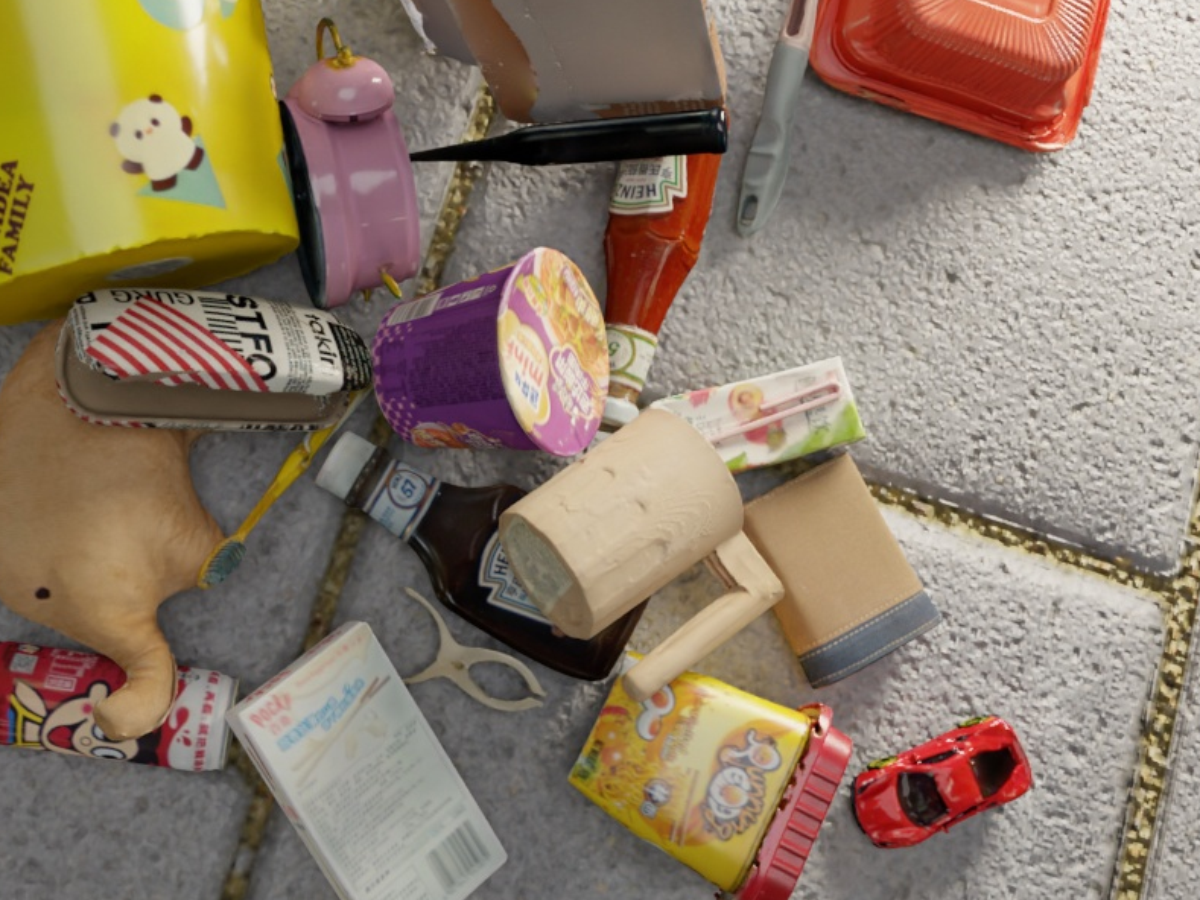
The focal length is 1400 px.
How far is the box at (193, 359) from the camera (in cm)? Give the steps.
Edge pixels: (54, 353), (370, 367)
Real size ≈ 16.4 cm
Apparent size = √((370 − 54)² + (367 − 353)²) = 316 px
Distance from the camera = focal length × real size / apparent size = 1400 × 16.4 / 316 = 72.7 cm
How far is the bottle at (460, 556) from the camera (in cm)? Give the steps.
Edge pixels: (348, 432), (608, 677)
Real size ≈ 20.1 cm
Apparent size = √((608 − 348)² + (677 − 432)²) = 357 px
Distance from the camera = focal length × real size / apparent size = 1400 × 20.1 / 357 = 78.8 cm
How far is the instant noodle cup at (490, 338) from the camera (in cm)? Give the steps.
Edge pixels: (370, 356), (609, 356)
Real size ≈ 13.0 cm
Apparent size = 609 − 370 = 239 px
Distance from the camera = focal length × real size / apparent size = 1400 × 13.0 / 239 = 76.2 cm
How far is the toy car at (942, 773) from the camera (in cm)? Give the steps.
Edge pixels: (856, 820), (1022, 747)
Real size ≈ 10.4 cm
Apparent size = √((1022 − 856)² + (820 − 747)²) = 181 px
Distance from the camera = focal length × real size / apparent size = 1400 × 10.4 / 181 = 80.4 cm
